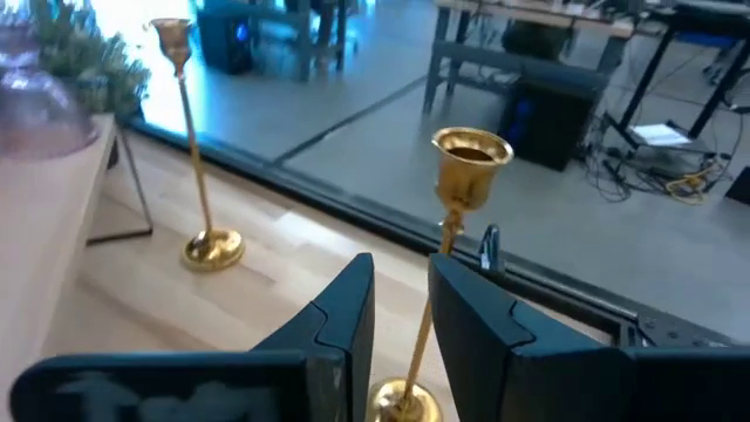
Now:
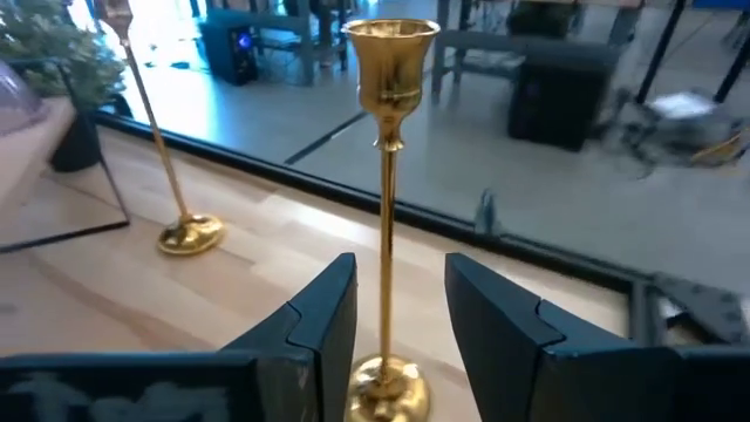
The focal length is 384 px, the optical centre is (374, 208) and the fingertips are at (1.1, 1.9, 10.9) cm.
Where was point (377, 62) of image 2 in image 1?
[456, 179]
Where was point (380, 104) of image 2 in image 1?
[454, 201]
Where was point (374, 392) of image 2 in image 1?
[395, 414]
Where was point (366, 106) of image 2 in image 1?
[441, 198]
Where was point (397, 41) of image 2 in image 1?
[474, 167]
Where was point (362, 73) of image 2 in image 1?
[442, 178]
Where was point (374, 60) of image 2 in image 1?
[453, 177]
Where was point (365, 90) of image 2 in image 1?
[442, 187]
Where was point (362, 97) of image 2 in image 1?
[439, 190]
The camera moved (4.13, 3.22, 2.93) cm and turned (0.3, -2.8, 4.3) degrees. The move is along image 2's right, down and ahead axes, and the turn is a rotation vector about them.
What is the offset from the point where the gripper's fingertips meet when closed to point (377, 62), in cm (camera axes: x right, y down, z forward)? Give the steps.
Same point in image 1: (456, 179)
Lens distortion: small
Without the rotation = (456, 179) rotated by (-0.3, 2.8, -4.3) degrees = (473, 174)
Disparity in y = 174 - 62 = 112 px
Pixels from centre = 174 - 208 = -34 px
Depth = (focal length * move down - pixels from centre * move ahead) / disparity = (384 * 3.22 - (-34) * 2.93) / 112 = (1236.48 - (-99.62)) / 112 = 1336.1 / 112 = 11.9 cm
Right of the camera = (x - centre x) * depth / focal length = (377 - 374) * 11.9 / 384 = 0.1 cm
Down from the camera = (y - centre y) * depth / focal length = (62 - 208) * 11.9 / 384 = -4.5 cm
From the fingertips = (right, down, depth) - fingertips = (0.1, -4.5, 11.9) - (1.1, 1.9, 10.9) = (-1.0, -6.4, 1.0) cm
Would the fingertips close on that exact spot? no
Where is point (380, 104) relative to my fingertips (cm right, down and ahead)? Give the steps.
Same point in image 1: (454, 201)
Lens distortion: small
Without the rotation = (454, 201) rotated by (-0.3, 2.8, -4.3) degrees = (473, 196)
Disparity in x = 473 - 380 = 93 px
Pixels from centre = 473 - 374 = 99 px
Depth = (focal length * move right - pixels from centre * move ahead) / disparity = (384 * 4.13 - 99 * 2.93) / 93 = (1585.92 - 290.07) / 93 = 1295.85 / 93 = 13.9 cm
Right of the camera = (x - centre x) * depth / focal length = (380 - 374) * 13.9 / 384 = 0.2 cm
Down from the camera = (y - centre y) * depth / focal length = (104 - 208) * 13.9 / 384 = -3.8 cm
From the fingertips = (right, down, depth) - fingertips = (0.2, -3.8, 13.9) - (1.1, 1.9, 10.9) = (-0.9, -5.7, 3.0) cm
Would the fingertips close on that exact spot? no
